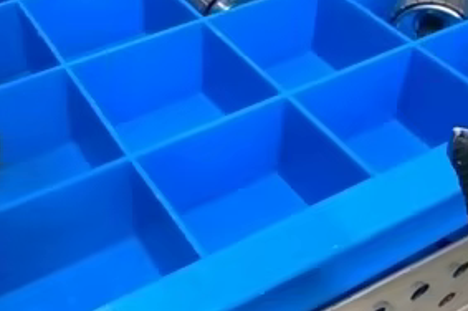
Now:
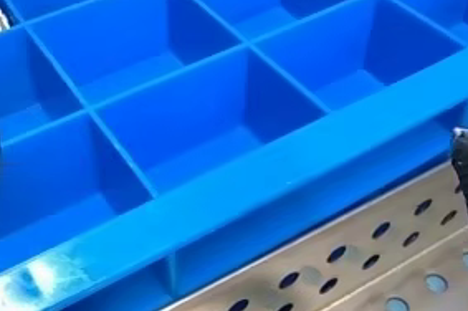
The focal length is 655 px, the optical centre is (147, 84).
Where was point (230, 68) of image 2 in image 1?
[269, 119]
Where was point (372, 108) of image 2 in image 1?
[417, 172]
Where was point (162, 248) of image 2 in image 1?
out of view
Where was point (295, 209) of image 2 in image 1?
[339, 271]
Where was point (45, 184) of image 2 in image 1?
[84, 230]
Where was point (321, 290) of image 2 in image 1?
out of view
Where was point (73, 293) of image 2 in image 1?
out of view
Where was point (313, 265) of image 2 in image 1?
out of view
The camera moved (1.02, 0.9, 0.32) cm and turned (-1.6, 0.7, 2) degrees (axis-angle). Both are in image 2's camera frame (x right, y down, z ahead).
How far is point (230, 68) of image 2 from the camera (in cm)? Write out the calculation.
In image 1: (269, 119)
Lens distortion: small
Corrected for the turn = (269, 119) rotated by (1.6, -0.7, -2) degrees = (261, 97)
Disparity in x = 261 - 230 = 31 px
Pixels from centre = 261 - 147 = 114 px
Depth = (focal length * move right - pixels from centre * move ahead) / disparity = (655 * 1.02 - 114 * 0.32) / 31 = (668.1 - 36.48) / 31 = 631.62 / 31 = 20.4 cm
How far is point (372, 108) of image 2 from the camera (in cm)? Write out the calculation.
In image 1: (417, 172)
Lens distortion: small
Corrected for the turn = (417, 172) rotated by (1.6, -0.7, -2) degrees = (409, 144)
Disparity in x = 409 - 372 = 37 px
Pixels from centre = 409 - 147 = 262 px
Depth = (focal length * move right - pixels from centre * move ahead) / disparity = (655 * 1.02 - 262 * 0.32) / 37 = (668.1 - 83.84) / 37 = 584.26 / 37 = 15.8 cm
